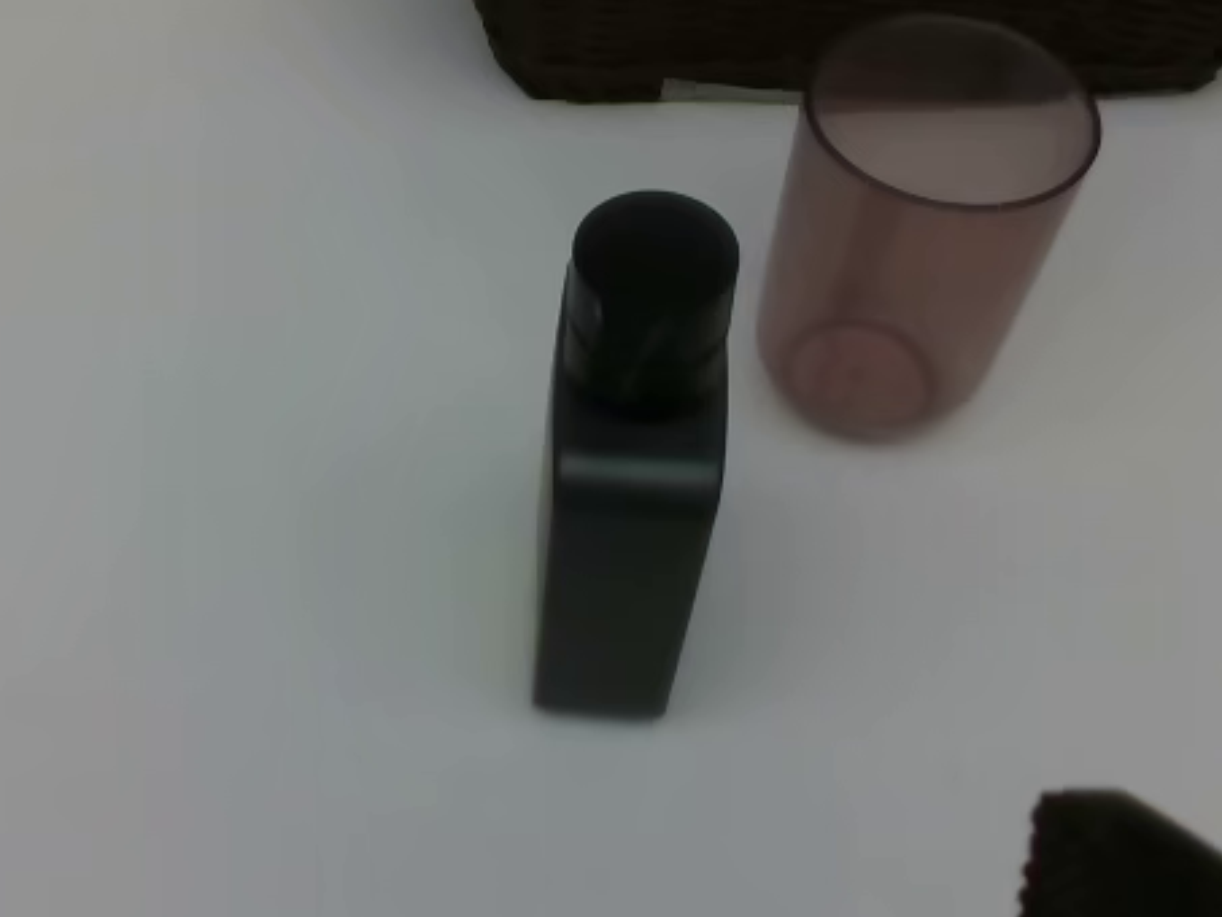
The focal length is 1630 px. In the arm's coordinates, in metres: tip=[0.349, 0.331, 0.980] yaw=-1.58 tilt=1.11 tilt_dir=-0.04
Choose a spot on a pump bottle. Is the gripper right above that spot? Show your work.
Pump bottle: at (632, 476)
Spot straight below the gripper: below the picture
Error right in the picture ≈ 0.040 m
Error up in the picture ≈ 0.142 m
Picture right, in the arm's axes = (cos(yaw), sin(yaw)) = (cos(-1.58), sin(-1.58)) = (-0.009, -1.000)
Picture up, in the arm's axes = (-sin(yaw), cos(yaw)) = (1.000, -0.009)
Move = error right × picture right + error up × picture up = 0.040 × (-0.009, -1.000) + 0.142 × (1.000, -0.009) = (0.142, -0.041) m
New position = tip + move = (0.349, 0.331) + (0.142, -0.041) = (0.491, 0.290) m
Length of the move = √(0.142² + (-0.041)²) = 0.148 m
Lined up (within 0.02 m)? 0.148 ≥ 0.02, so no
